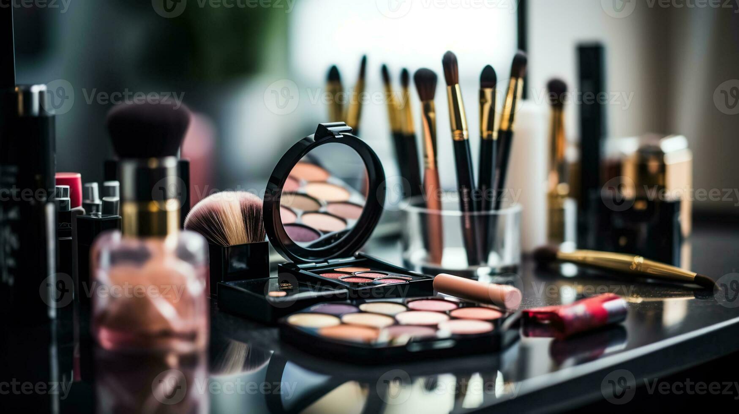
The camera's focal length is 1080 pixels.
- Looking at the picture, what's the actual width of the makeup brush @ (x=462, y=156)? Use cm. No need to be exact. Just the number.
= 1
- Do you think the makeup brush @ (x=462, y=156) or the clear glass brush holder is bigger in real life?
= makeup brush
- For my depth test, please say which of the eyeshadow palette @ (x=399, y=330) and the makeup brush @ (x=462, y=156) is the farther object.
= makeup brush
- Is the pink eyeshadow pan @ (x=476, y=313) the larger one, or is the eyeshadow palette @ (x=399, y=330)?
= eyeshadow palette
- Measure the eyeshadow pan @ (x=350, y=333) for me, longest side. Use cm. No need to be exact. Just the number.
= 3
- What depth would a depth sensor at the camera report for the eyeshadow pan @ (x=350, y=333)? Use cm. No need to be exact. Just the number.
= 57
